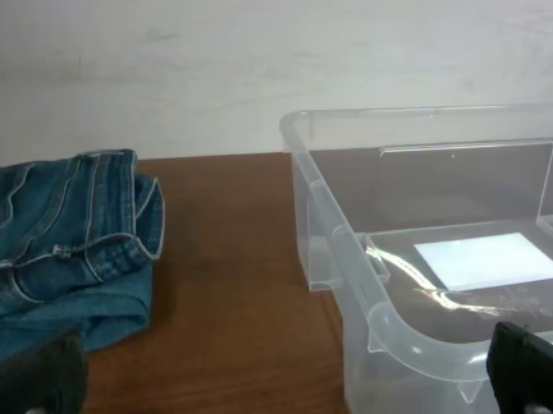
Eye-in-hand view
point column 515, row 371 distance from lens: 8 centimeters
point column 336, row 58/point column 467, row 323 farther from lens: point column 336, row 58
d(point column 86, row 178, point column 336, row 58): 37 centimeters
nearest to cam (point column 370, row 404|point column 14, row 129): point column 370, row 404
